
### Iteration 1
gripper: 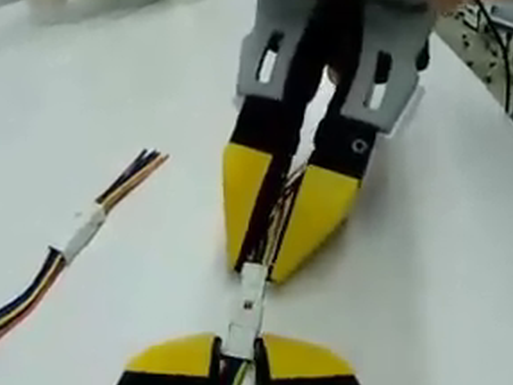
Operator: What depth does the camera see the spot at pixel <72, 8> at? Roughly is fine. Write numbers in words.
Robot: fifty-eight centimetres
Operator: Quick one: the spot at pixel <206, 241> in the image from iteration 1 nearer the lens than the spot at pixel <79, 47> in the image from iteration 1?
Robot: yes
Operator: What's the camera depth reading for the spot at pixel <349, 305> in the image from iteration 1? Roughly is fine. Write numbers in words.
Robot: fifteen centimetres

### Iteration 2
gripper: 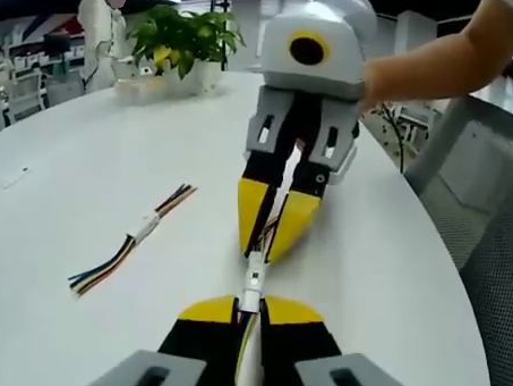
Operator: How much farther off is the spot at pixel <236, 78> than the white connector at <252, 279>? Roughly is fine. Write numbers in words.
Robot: one hundred nine centimetres
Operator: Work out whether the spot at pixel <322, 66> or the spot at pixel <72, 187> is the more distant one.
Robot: the spot at pixel <72, 187>
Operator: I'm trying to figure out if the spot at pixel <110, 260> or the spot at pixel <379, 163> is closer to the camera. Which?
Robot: the spot at pixel <110, 260>

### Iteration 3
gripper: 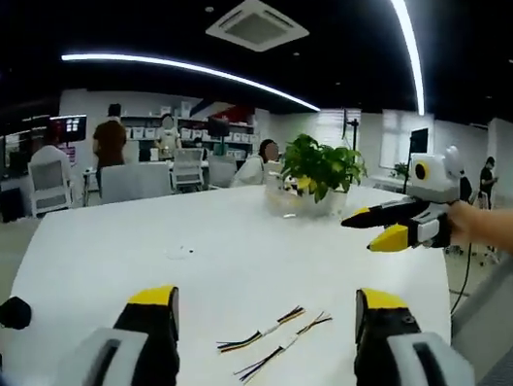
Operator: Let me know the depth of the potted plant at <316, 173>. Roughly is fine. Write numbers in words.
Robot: seventy-seven centimetres
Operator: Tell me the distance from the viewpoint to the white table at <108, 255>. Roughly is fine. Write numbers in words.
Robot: forty centimetres
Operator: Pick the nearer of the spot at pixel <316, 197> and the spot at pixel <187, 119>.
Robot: the spot at pixel <316, 197>

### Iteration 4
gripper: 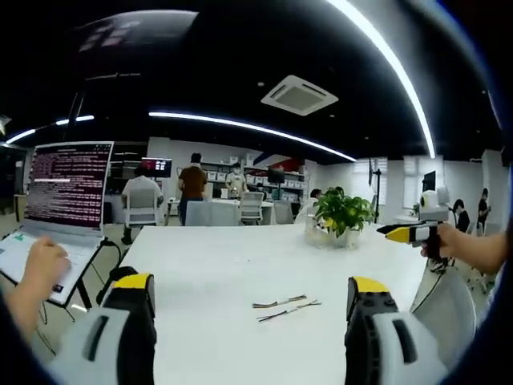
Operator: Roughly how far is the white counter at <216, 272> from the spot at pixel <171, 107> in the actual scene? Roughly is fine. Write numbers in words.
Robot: three hundred seventy-eight centimetres
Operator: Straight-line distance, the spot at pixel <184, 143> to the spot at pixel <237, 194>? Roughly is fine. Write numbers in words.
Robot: two hundred fifty-seven centimetres
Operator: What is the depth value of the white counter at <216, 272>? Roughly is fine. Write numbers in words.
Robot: fifty-three centimetres
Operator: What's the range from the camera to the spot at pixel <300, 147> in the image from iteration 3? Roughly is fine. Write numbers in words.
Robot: eighty-three centimetres
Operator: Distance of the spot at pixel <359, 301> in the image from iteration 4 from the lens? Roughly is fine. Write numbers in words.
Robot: seven centimetres
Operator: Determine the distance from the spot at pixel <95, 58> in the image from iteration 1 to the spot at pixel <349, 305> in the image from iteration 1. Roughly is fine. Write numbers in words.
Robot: thirty-eight centimetres
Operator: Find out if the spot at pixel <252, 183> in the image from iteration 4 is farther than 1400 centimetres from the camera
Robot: no
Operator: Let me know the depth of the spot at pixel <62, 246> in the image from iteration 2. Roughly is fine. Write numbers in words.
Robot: fifteen centimetres
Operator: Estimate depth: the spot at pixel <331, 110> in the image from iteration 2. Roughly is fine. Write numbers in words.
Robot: sixteen centimetres
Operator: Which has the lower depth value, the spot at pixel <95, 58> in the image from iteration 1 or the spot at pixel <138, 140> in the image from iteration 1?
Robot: the spot at pixel <138, 140> in the image from iteration 1
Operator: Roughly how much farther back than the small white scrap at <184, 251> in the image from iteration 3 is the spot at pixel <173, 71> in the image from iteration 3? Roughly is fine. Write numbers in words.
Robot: three hundred thirty-four centimetres
